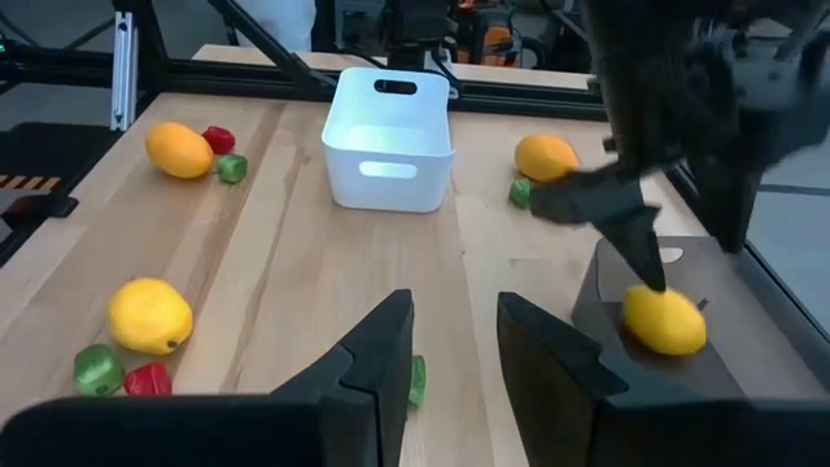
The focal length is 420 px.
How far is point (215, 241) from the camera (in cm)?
41.6
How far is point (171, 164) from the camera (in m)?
0.454
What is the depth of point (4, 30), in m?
0.611
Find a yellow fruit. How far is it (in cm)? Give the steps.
Pixel: (151, 313)
Edge pixels: (144, 352), (157, 279)
Span in the image = √((157 − 144)² + (352 − 279)²) = 74 px
Physical span ≈ 5.4 cm
Distance from the camera = focal length × physical span / span in the image = 420 × 5.4 / 74 = 30.6 cm
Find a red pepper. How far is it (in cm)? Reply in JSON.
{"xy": [148, 378], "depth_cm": 28.9}
